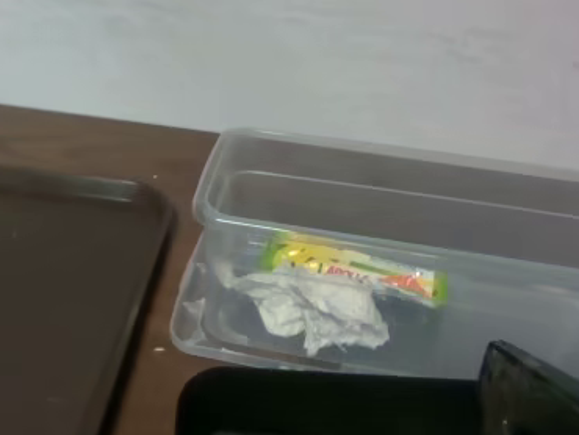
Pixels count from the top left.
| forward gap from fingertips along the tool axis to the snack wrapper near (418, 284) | 237 millimetres |
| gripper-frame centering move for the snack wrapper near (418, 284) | right by 143 millimetres / down by 132 millimetres |
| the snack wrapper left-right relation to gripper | right |
